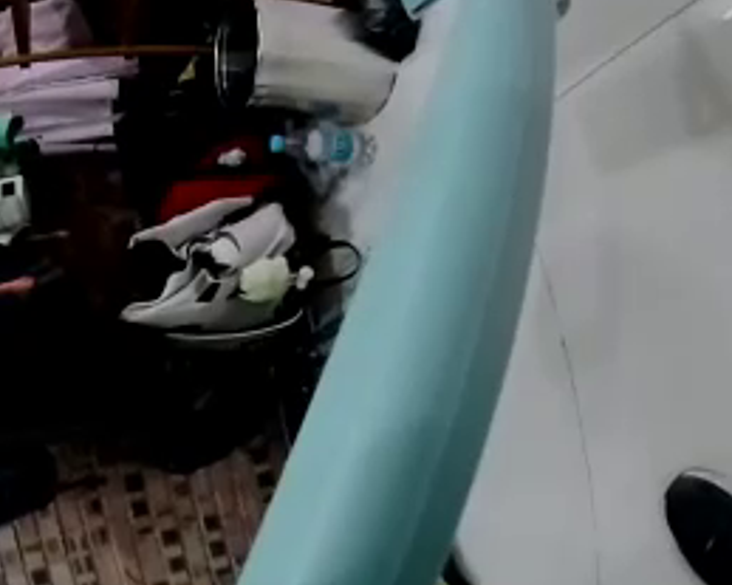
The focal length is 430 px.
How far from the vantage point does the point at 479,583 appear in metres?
0.673

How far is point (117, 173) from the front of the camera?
3.714 feet

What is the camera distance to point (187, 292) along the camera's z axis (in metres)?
0.748

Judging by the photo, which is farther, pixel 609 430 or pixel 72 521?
pixel 72 521

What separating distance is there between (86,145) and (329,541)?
1.251m

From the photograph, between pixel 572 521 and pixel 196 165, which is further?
pixel 196 165

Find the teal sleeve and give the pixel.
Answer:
(382, 377)

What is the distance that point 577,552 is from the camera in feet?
1.778

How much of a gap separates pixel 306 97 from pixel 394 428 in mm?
827

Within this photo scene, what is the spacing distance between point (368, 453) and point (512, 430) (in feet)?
2.166

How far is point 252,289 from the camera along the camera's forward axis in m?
0.801

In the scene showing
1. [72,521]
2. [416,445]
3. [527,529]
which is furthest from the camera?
[72,521]

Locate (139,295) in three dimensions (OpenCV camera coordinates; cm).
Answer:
(-42.3, -1.4, 75.1)

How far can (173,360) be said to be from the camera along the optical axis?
30.87 inches

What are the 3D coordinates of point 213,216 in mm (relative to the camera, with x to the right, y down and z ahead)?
(-290, -161, 830)

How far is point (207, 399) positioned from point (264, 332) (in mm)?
203

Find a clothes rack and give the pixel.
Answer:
(4, 69)

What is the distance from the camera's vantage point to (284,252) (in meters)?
0.842

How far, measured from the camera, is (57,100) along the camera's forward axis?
87.7 cm
